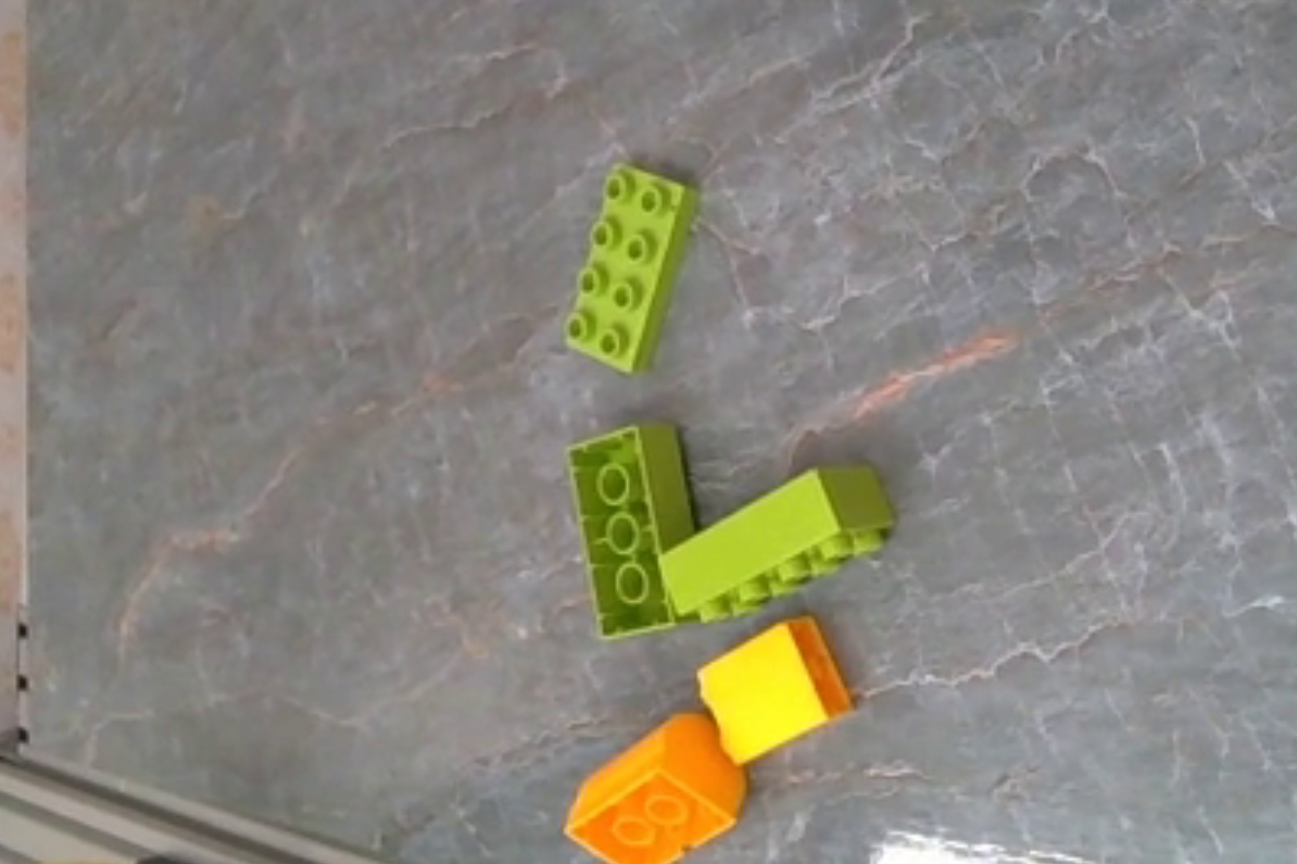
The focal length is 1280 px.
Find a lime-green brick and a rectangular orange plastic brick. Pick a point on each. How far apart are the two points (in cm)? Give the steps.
Lime-green brick: at (832, 516), depth ≈ 34.8 cm
Rectangular orange plastic brick: at (672, 793), depth ≈ 38.7 cm
Difference in the image plane ≈ 9.8 cm
Depth difference = 38.7 - 34.8 = 3.9 cm
Straight-line distance = √(difference in the image plane² + depth difference²) = √(9.8² + 3.9²) = 10.5 cm
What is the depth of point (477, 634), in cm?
47.5
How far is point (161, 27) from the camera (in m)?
0.601
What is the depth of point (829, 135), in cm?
38.4
